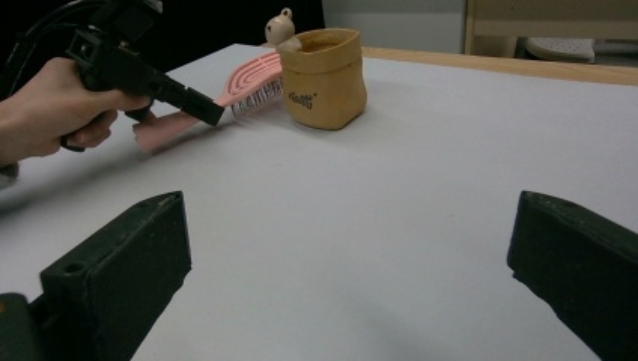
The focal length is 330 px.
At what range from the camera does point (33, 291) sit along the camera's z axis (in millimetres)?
219

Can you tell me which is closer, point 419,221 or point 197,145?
point 419,221

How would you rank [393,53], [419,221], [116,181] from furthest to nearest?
[393,53]
[116,181]
[419,221]

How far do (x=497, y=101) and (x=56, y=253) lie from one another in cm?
39.3

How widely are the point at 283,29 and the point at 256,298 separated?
0.735ft

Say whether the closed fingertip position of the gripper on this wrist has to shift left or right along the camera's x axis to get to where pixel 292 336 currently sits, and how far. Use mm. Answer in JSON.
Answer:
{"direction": "left", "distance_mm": 21}

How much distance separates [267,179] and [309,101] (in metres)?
0.085

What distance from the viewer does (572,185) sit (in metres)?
0.204

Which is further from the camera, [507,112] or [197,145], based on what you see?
[197,145]

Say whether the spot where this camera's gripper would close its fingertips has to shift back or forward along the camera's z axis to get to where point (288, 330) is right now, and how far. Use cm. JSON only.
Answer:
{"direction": "forward", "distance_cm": 5.1}

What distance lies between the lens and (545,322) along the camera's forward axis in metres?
0.143

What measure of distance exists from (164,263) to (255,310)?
110mm

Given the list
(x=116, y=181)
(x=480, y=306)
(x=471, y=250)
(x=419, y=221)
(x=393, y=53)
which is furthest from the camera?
(x=393, y=53)

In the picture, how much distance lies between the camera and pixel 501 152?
0.243 m

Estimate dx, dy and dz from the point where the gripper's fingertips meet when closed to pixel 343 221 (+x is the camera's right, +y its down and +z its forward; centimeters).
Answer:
(0.8, 2.1, 10.4)

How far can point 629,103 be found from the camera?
261 millimetres

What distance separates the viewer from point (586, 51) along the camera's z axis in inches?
58.48

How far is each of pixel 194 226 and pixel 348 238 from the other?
0.116 m

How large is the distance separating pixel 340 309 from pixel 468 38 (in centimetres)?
148.0

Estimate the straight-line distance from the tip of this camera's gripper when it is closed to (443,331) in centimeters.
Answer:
8.7

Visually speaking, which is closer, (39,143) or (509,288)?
(509,288)

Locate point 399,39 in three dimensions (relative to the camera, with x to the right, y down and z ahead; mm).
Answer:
(381, -659, 1530)

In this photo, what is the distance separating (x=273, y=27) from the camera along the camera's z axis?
28.6 centimetres

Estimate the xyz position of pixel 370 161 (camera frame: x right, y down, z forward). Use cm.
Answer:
(4.3, -1.5, 26.6)

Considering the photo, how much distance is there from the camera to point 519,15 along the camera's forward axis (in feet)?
3.994

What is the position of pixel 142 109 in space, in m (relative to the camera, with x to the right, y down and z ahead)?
(-0.169, -0.068, 0.312)

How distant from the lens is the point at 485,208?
0.203 m
